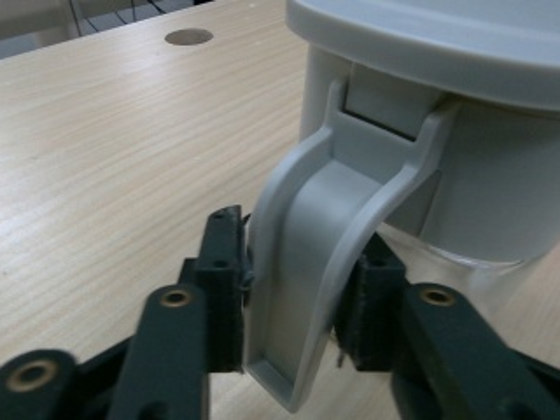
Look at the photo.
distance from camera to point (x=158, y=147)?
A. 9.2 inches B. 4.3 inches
A.
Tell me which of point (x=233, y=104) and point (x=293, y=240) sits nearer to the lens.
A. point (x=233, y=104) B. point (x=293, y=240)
B.
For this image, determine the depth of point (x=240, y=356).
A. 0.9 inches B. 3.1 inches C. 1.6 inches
B.
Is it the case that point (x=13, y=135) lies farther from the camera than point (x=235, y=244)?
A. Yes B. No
A.
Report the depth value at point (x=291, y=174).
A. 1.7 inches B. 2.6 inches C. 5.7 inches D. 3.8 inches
B.
